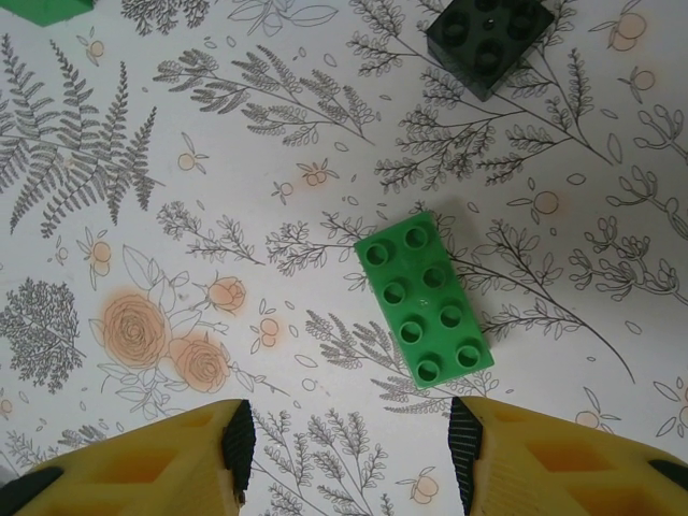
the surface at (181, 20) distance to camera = 19 cm
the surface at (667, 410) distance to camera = 16 cm
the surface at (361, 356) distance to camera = 19 cm
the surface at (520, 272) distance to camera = 17 cm
